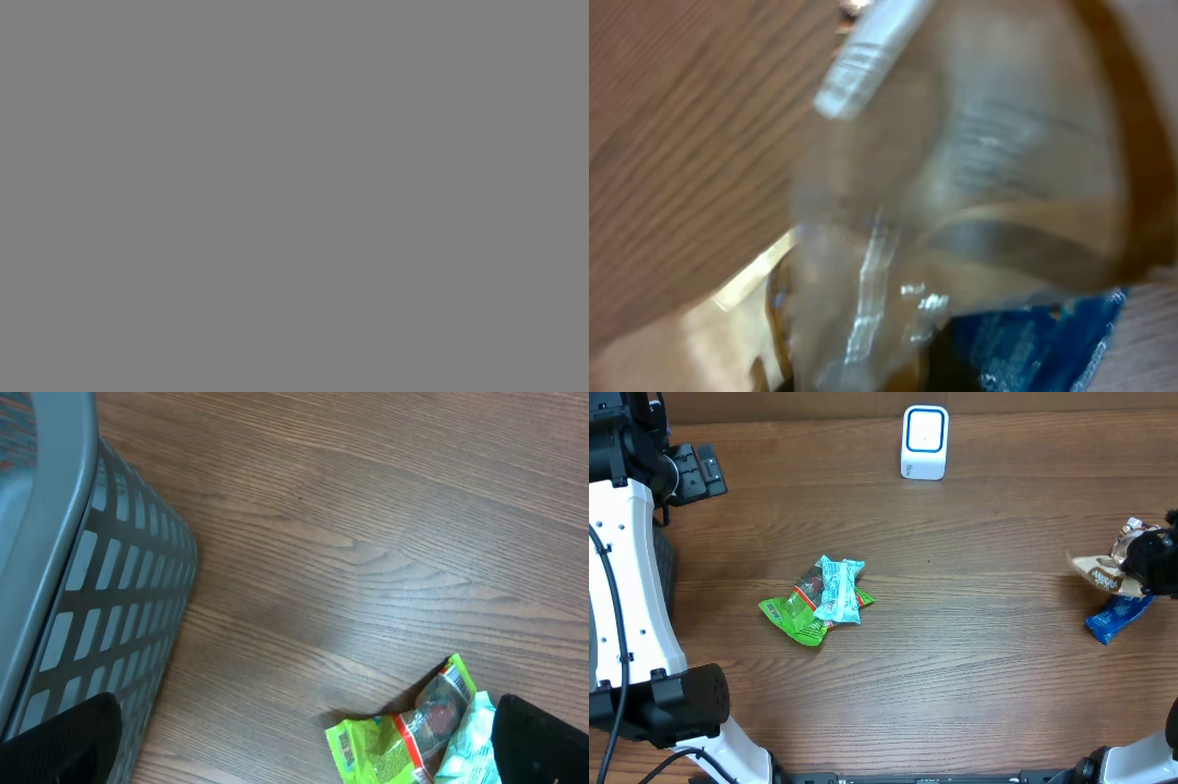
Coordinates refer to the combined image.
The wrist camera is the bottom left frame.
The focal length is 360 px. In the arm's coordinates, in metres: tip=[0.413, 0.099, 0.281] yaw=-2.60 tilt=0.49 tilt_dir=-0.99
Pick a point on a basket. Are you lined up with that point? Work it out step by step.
Basket: at (61, 554)
Going straight down, the gripper lands at: (306, 631)
Offset right in the picture ≈ -0.074 m
Offset up in the picture ≈ 0.043 m
Picture right, in the arm's axes = (cos(yaw), sin(yaw)) = (cos(-2.60), sin(-2.60)) = (-0.857, -0.516)
Picture up, in the arm's axes = (-sin(yaw), cos(yaw)) = (0.516, -0.857)
Move = offset right × picture right + offset up × picture up = -0.074 × (-0.857, -0.516) + 0.043 × (0.516, -0.857) = (0.086, 0.001) m
New position = tip + move = (0.413, 0.099) + (0.086, 0.001) = (0.499, 0.100) m
Distance to move = √(0.086² + 0.001²) = 0.086 m
Lined up (within 0.02 m)? 0.086 ≥ 0.02, so no
